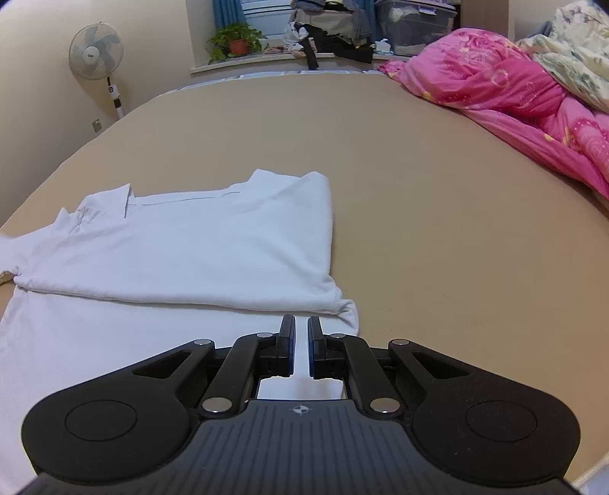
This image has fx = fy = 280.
The tan bed seen at <418, 182> has a depth from the camera of 0.425 meters.
In this image, the depth of the plastic box seen at <414, 23> is roughly 1.352 meters.
The estimated depth of the white shirt seen at <182, 243> from the camera is 0.313 meters.
Measured from the camera, the spot at <142, 274> is 0.281 meters away.
Ranking the pink quilt seen at <513, 99> and the plant seen at <236, 41> by depth, the farther comes out as the plant.
Along the camera's viewing axis, the spot at <291, 203> is 0.334 meters out.
